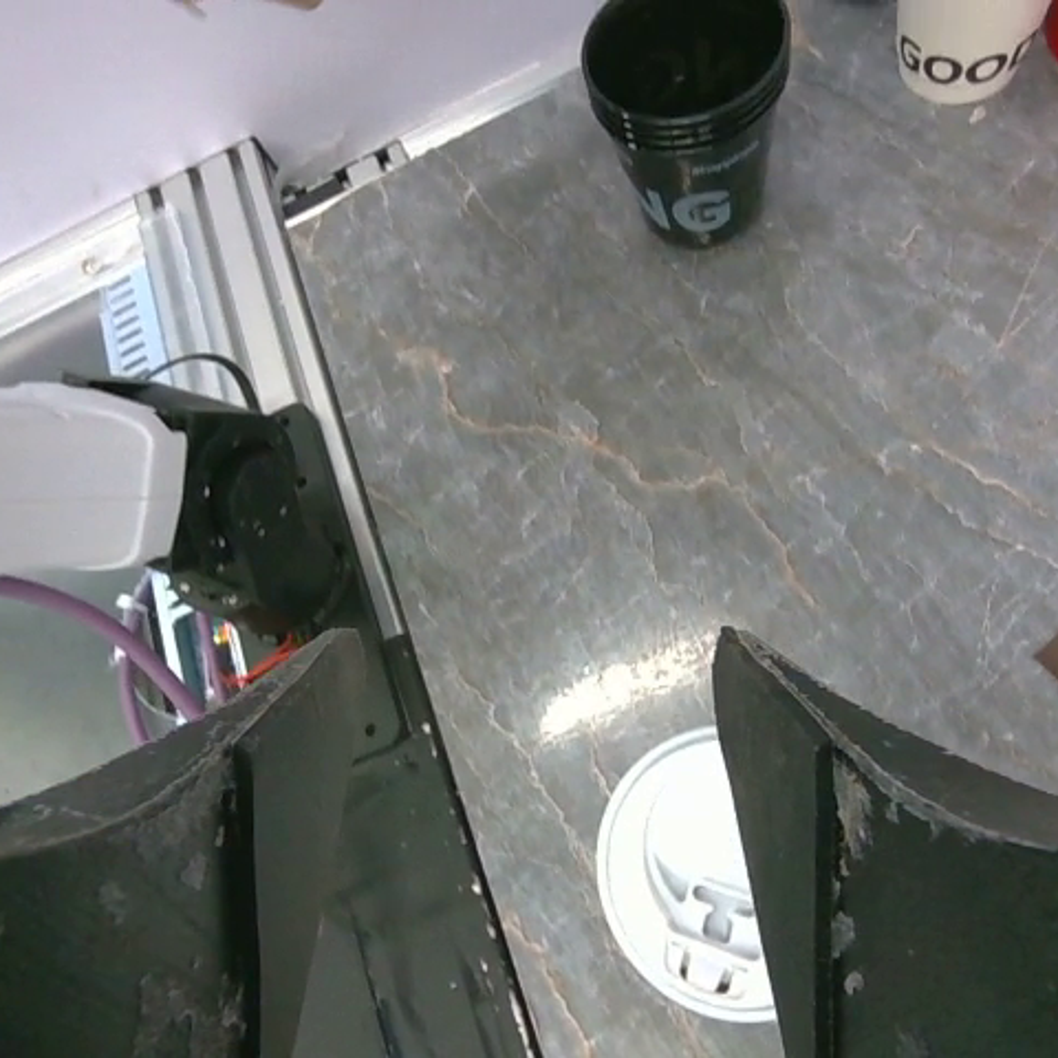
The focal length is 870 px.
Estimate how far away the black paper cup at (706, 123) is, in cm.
37.9
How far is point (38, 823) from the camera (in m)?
0.072
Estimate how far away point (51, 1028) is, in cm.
6.0
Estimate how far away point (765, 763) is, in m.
0.117
